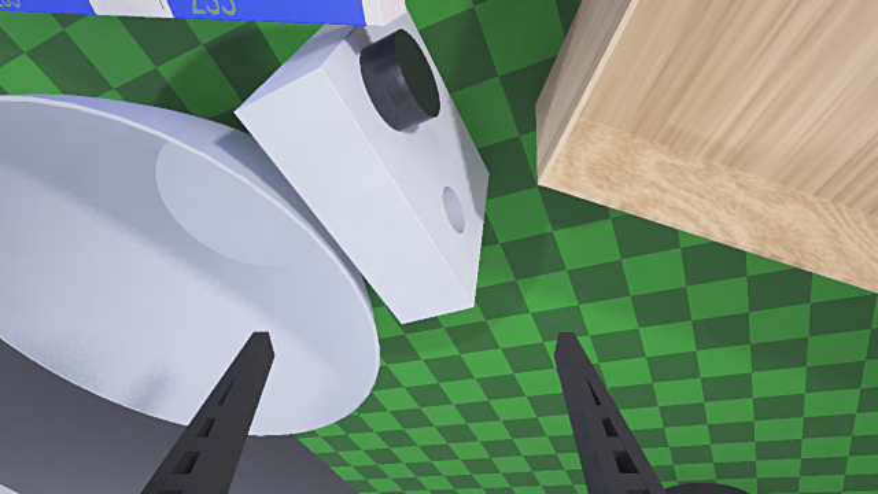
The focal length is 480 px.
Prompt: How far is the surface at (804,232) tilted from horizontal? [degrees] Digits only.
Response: 90

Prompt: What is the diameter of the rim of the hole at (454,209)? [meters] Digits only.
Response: 0.019

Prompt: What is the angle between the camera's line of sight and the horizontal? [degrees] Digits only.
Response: 48

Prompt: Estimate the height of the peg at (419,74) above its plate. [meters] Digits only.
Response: 0.013

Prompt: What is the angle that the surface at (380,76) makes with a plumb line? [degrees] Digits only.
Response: 58

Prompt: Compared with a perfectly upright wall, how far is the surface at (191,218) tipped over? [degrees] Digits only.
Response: 90

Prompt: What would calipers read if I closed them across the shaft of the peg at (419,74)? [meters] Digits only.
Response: 0.029

